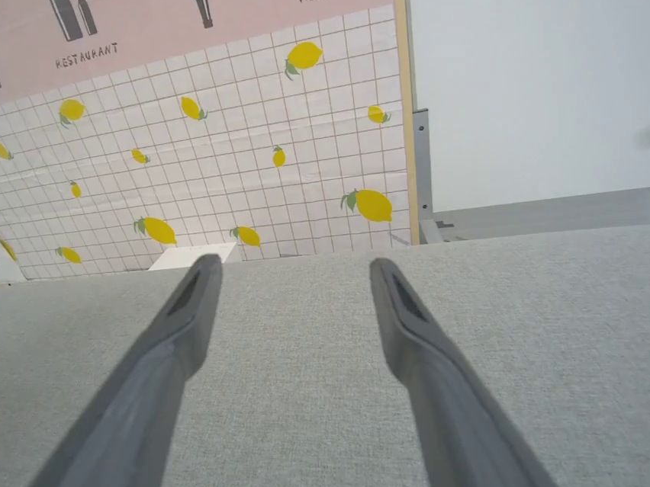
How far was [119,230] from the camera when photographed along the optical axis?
1.034m

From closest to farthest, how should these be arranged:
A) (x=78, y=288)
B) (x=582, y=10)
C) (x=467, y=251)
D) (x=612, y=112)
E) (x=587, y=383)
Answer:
(x=587, y=383) → (x=467, y=251) → (x=78, y=288) → (x=582, y=10) → (x=612, y=112)

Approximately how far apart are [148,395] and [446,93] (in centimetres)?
103.9

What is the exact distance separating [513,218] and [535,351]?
0.932 m

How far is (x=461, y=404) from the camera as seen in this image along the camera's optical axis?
0.069m

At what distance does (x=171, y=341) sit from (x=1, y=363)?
0.398 m

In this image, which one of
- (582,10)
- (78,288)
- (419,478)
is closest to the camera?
(419,478)

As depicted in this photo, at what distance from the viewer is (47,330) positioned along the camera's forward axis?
1.226 feet

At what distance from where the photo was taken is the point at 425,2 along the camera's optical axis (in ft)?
2.838

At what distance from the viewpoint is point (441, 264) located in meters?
0.383

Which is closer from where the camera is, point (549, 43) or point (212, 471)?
point (212, 471)

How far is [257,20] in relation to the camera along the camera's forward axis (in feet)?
2.440

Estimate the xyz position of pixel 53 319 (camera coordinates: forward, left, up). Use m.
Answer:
(0.394, 0.308, -0.087)

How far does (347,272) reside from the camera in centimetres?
39.7

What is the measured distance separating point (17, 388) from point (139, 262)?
2.777 ft

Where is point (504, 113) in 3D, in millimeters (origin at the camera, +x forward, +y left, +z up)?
(977, -447, 326)

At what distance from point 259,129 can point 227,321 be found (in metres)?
0.620

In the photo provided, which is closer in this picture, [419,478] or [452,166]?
[419,478]

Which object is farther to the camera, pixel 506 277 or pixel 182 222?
pixel 182 222

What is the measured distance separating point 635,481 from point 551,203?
1035mm

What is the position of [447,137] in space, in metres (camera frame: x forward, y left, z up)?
(1.017, -0.319, 0.280)

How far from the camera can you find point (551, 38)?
886 millimetres

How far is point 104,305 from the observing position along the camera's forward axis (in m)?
0.405
